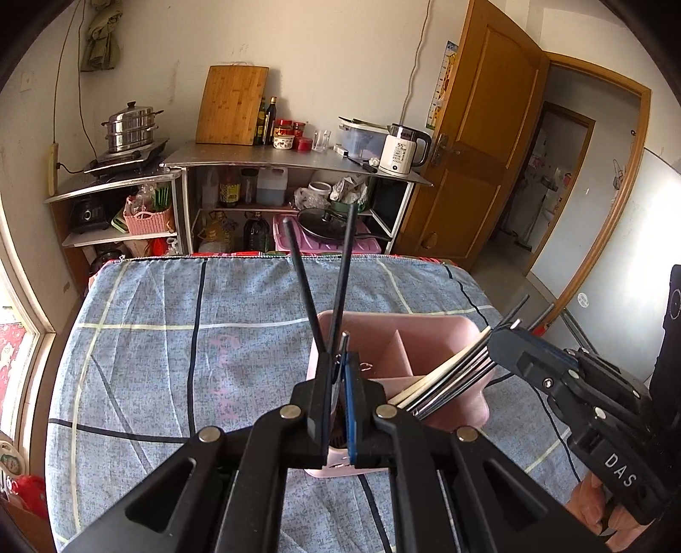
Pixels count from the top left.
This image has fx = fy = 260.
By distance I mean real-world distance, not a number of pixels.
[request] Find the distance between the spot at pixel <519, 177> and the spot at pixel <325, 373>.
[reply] About 11.8 feet, straight-line.
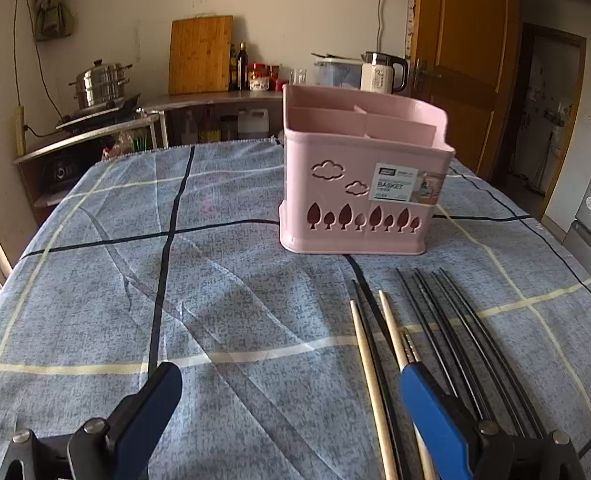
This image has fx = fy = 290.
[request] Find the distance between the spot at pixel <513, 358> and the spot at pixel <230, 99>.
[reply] About 3.8 feet, straight-line.
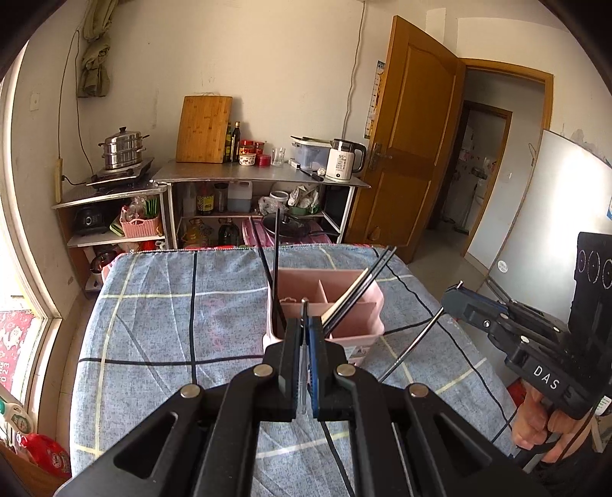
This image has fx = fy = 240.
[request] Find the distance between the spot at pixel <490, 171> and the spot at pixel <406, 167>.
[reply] About 9.2 feet, straight-line.
